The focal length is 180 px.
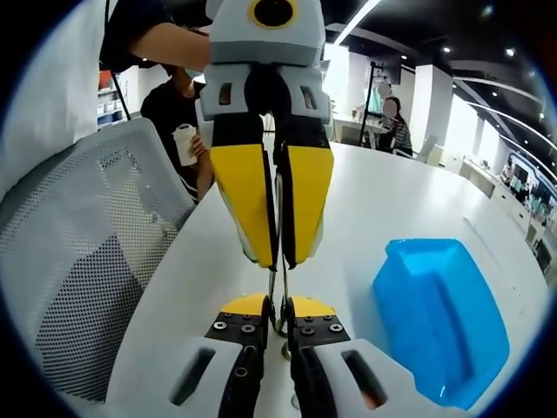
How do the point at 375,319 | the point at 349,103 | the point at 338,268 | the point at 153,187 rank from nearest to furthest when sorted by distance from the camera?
1. the point at 375,319
2. the point at 338,268
3. the point at 153,187
4. the point at 349,103

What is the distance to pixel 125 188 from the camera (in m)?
0.163

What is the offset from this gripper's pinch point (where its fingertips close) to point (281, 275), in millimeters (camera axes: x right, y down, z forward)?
(-2, -3, 42)

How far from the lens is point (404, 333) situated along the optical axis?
8.9 centimetres

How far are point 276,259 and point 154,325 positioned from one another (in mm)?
137

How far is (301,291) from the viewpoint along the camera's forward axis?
6.04 inches

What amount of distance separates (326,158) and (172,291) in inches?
6.49

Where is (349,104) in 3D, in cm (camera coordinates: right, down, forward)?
(150.6, -234.1, 326.9)

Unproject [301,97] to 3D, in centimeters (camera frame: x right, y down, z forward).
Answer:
(1.2, -6.5, 8.8)

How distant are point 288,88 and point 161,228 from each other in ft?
0.707

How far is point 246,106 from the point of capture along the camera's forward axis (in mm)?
77

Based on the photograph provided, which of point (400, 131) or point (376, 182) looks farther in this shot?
point (400, 131)

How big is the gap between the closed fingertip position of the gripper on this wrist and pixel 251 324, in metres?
0.056

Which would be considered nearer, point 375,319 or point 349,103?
point 375,319

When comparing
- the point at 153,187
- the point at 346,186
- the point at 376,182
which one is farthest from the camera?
the point at 376,182

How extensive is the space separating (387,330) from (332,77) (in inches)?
168.70

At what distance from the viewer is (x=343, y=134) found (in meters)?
2.557

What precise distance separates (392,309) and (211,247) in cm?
18.7

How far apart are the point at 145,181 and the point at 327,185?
8.97 inches

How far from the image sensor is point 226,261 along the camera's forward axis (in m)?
0.176

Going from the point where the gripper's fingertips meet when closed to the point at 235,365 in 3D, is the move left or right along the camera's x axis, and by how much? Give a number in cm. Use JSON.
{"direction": "left", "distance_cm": 1.8}

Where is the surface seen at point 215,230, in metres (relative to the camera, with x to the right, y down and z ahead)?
(-0.078, 0.021, 0.213)

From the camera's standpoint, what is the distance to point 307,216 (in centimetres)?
6.5

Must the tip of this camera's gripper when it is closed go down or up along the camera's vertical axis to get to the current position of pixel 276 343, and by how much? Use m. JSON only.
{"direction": "down", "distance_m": 0.035}

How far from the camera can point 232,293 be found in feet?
0.481

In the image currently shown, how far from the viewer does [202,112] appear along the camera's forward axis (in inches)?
2.93
